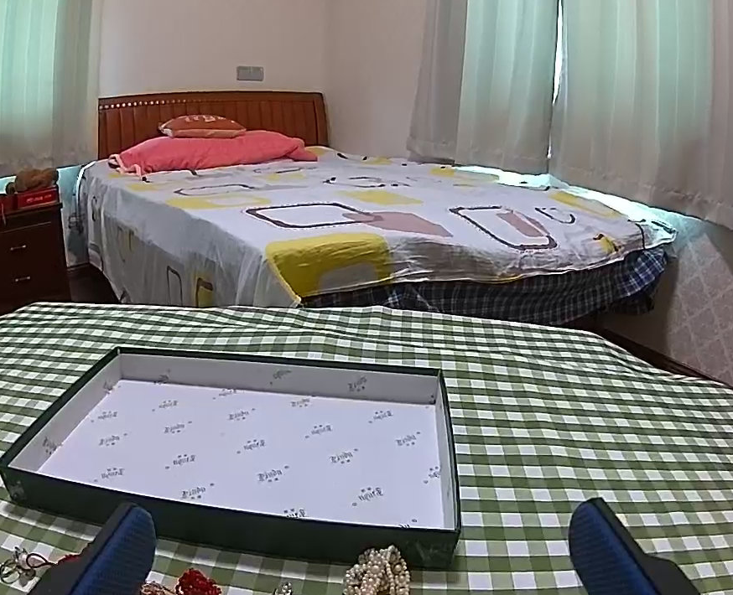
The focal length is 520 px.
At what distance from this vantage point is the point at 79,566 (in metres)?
0.074

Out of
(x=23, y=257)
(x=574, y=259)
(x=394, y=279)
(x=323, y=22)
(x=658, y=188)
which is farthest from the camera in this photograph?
(x=323, y=22)

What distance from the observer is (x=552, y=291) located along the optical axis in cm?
118.0

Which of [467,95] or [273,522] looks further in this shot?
[467,95]

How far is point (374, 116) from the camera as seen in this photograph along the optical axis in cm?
273.7

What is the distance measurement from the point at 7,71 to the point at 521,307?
8.114 feet

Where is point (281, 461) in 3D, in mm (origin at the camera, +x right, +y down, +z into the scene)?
(-66, 126, 380)

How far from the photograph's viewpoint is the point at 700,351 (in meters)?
1.502

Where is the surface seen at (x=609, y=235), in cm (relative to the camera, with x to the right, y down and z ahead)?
(69.3, -19.4, 135.7)

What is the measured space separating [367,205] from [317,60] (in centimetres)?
224.3

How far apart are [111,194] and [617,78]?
1803 mm

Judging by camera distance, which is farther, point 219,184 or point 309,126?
point 309,126

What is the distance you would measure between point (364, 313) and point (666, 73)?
141.0 cm

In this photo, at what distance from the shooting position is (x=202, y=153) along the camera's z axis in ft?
7.166

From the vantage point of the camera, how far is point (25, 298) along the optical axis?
1966mm

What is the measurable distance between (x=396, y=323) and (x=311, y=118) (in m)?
2.602

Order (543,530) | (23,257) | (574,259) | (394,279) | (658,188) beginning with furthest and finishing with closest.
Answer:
(23,257) → (658,188) → (574,259) → (394,279) → (543,530)

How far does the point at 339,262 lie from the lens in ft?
2.632

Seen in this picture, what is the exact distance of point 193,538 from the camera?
0.289 meters

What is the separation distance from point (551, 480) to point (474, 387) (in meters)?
0.155

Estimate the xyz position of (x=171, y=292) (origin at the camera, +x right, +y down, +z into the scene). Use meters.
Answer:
(-0.431, -0.020, 1.087)

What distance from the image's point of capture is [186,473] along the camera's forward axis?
1.166 feet

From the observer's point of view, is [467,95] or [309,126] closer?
[467,95]
